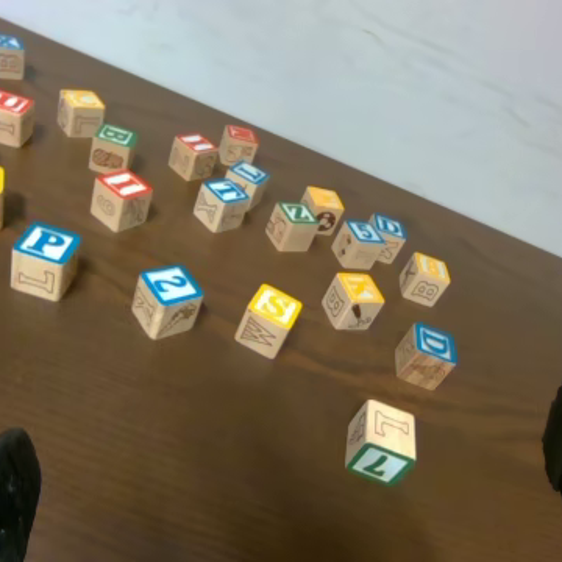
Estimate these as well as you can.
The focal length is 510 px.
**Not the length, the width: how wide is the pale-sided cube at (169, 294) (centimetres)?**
I'd estimate 4 centimetres.

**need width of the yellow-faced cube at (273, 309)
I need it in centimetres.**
roughly 3 centimetres

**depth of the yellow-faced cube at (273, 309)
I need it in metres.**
It's 0.32 metres away.

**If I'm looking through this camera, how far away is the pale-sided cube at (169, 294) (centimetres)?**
Roughly 30 centimetres.

